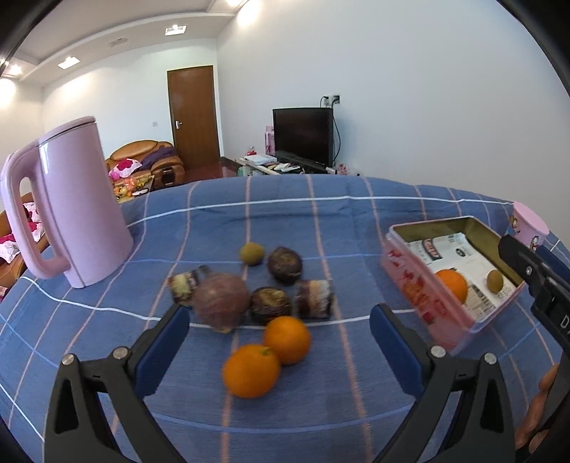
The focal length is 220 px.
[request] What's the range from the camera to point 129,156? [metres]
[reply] 2.717 m.
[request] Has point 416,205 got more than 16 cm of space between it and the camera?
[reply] yes
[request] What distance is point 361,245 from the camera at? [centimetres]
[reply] 26.9 cm, roughly.
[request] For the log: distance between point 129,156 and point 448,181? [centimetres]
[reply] 395.3 cm
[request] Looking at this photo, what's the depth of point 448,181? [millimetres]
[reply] It's 861 mm away.
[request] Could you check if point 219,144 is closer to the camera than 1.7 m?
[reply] no
